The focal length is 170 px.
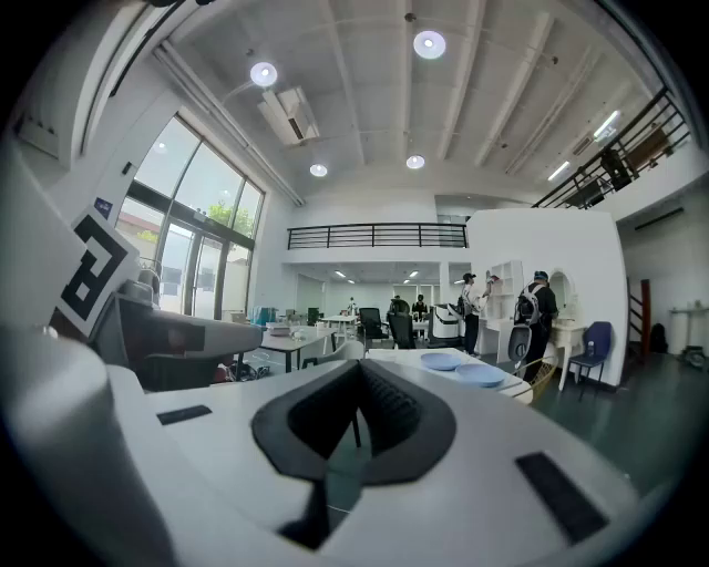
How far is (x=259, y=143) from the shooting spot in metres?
3.48

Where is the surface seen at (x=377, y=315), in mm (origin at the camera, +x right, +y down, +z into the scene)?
(368, 747, 3543)

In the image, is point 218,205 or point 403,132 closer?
point 218,205

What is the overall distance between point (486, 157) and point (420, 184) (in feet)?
9.16

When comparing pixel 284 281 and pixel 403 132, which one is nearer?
pixel 403 132

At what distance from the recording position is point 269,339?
136.3cm

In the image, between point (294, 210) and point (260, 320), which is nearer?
point (260, 320)

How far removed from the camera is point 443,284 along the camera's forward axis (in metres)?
4.54

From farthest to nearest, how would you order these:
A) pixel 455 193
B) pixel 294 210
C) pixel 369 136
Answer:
pixel 294 210 > pixel 455 193 > pixel 369 136

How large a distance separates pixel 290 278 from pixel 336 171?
14.485 ft

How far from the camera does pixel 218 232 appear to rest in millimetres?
3168

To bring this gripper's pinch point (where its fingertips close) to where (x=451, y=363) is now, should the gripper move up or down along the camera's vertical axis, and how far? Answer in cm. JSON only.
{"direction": "down", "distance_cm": 43.7}

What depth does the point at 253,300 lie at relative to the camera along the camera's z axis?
4189 mm

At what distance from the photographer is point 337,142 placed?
4.35 metres

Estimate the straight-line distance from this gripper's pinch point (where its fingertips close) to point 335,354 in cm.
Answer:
131.8

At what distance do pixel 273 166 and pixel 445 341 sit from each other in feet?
21.72

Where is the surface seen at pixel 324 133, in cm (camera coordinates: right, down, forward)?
(-107.3, -437.5, 396.7)

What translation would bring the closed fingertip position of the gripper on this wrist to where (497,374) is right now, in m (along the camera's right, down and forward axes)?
(0.679, 0.408, 0.506)

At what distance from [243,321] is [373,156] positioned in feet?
21.57

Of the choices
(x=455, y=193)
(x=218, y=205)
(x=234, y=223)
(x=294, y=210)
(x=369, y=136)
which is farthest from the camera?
(x=294, y=210)

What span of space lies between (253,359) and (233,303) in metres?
2.01

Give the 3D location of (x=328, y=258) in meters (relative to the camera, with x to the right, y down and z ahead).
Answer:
(-1.001, -0.693, 5.206)

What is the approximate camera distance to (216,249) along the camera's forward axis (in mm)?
3199

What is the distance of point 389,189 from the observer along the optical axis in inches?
210.65

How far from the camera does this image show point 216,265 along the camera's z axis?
3.23 m

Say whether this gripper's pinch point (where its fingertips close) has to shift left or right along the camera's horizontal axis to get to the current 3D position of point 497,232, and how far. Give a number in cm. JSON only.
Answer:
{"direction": "right", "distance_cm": 310.3}

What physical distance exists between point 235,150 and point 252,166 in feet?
2.31
